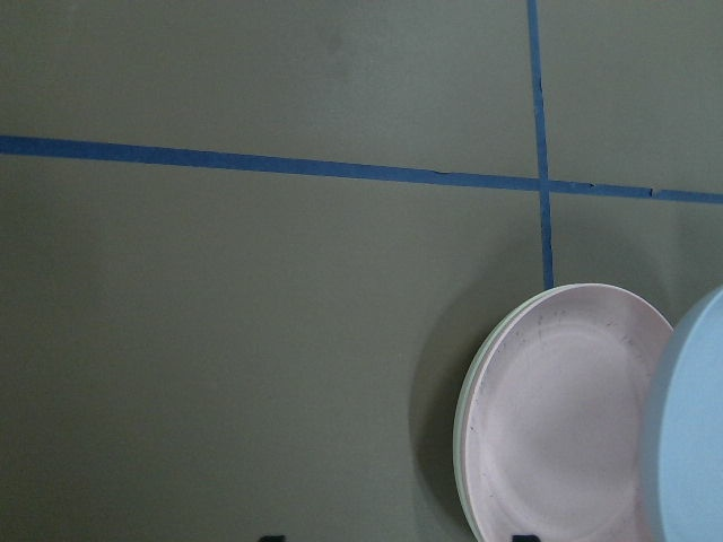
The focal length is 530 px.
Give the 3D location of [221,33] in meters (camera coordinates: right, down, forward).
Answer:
(-0.088, -0.151, 0.328)

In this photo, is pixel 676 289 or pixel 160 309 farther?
pixel 676 289

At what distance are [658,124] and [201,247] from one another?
0.42 meters

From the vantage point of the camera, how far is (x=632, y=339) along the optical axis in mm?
425

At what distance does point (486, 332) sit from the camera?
0.39 m

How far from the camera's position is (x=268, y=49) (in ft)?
1.11

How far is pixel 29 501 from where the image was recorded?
274 millimetres

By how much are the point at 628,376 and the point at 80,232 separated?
0.41 m

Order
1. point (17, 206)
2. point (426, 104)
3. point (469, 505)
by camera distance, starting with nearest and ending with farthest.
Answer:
1. point (17, 206)
2. point (469, 505)
3. point (426, 104)

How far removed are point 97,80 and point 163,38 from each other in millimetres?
47

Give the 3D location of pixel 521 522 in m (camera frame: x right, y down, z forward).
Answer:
(0.115, 0.180, 0.380)

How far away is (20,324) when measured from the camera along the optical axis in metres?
0.28

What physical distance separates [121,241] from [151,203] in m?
0.03

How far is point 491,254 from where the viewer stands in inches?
15.68

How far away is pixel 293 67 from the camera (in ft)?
1.13

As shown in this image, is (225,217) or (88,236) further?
(225,217)

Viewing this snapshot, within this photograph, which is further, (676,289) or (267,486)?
(676,289)

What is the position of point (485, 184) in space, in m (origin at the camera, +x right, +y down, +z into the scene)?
(0.093, -0.068, 0.399)

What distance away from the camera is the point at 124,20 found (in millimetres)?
307

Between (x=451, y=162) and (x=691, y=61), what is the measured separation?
303 mm

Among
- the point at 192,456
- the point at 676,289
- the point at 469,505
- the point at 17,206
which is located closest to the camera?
the point at 17,206

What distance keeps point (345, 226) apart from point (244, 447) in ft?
0.50

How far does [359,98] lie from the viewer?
363mm
